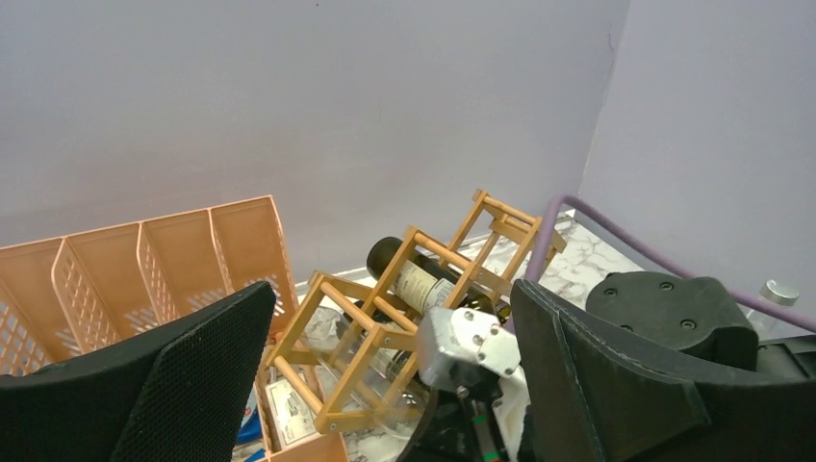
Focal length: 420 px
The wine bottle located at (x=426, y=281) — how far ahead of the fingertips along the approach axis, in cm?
23.8

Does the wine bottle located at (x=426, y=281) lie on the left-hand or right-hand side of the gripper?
right

